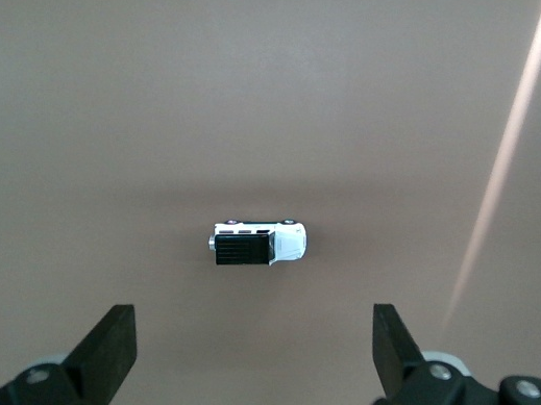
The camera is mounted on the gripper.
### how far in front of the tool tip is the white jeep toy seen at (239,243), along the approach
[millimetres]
Approximately 359mm

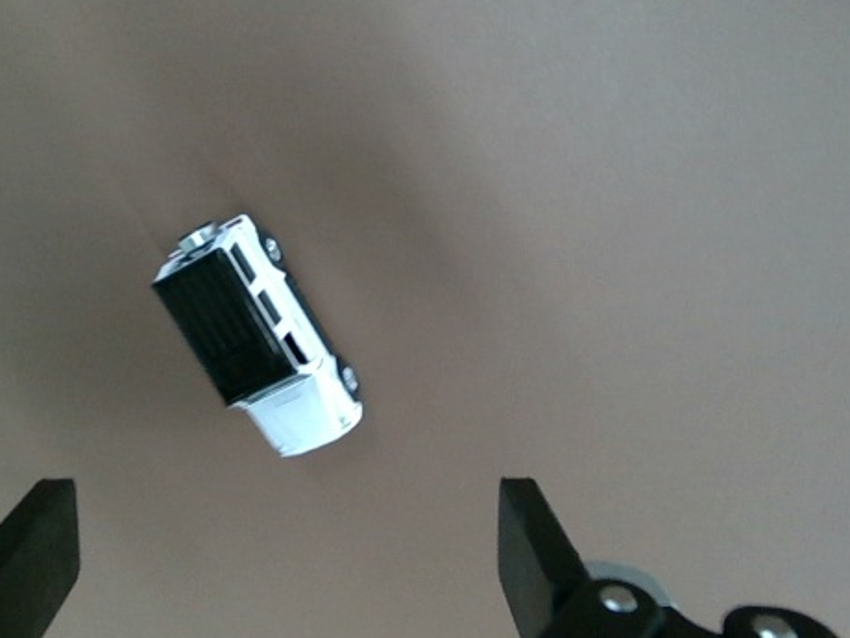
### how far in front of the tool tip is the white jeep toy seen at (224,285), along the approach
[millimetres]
Approximately 172mm

